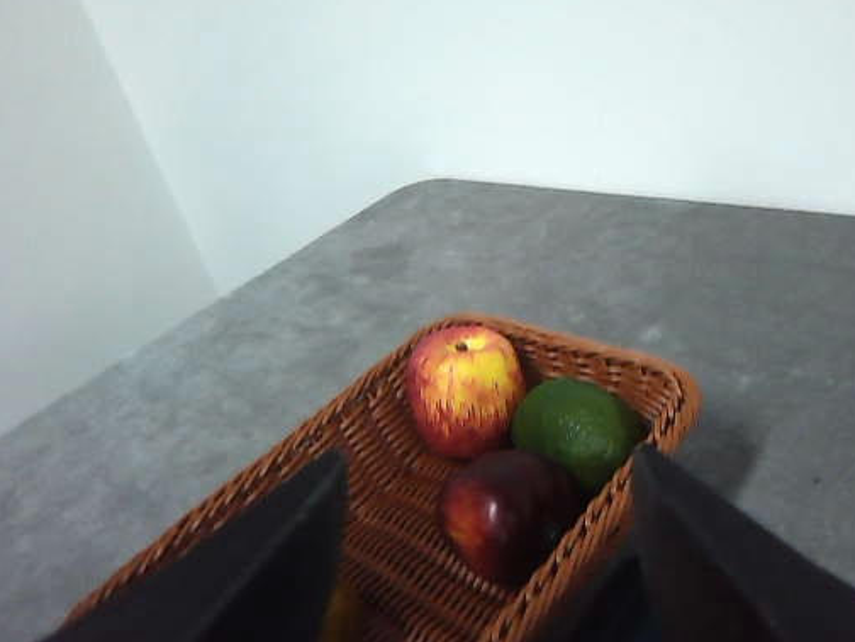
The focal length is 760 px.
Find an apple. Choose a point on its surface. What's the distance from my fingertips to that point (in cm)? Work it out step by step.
Where the fingertips would meet: pixel (491, 471), depth ≈ 12.3 cm
Apple: pixel (465, 379), depth ≈ 42.1 cm
Ahead = object depth − fingertip depth = 42.1 − 12.3 = 29.8 cm
Right of the fingertips ≈ -1.2 cm
Down from the fingertips ≈ 2.1 cm
Distance = √(ahead² + right² + down²) = √(29.8² + (-1.2)² + 2.1²) = 29.9 cm
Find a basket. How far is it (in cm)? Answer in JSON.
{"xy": [443, 630], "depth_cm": 35.7}
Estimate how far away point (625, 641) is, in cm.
34.2
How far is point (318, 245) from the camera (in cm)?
82.8
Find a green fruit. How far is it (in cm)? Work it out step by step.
Position in the image: (570, 422)
Edge pixels: (556, 460), (601, 389)
Span in the image = √((601 − 556)² + (460 − 389)²) = 84 px
Actual span ≈ 4.4 cm
Depth = focal length × actual span ÷ span in the image = 760 × 4.4 ÷ 84 = 39.8 cm
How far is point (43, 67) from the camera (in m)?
1.071
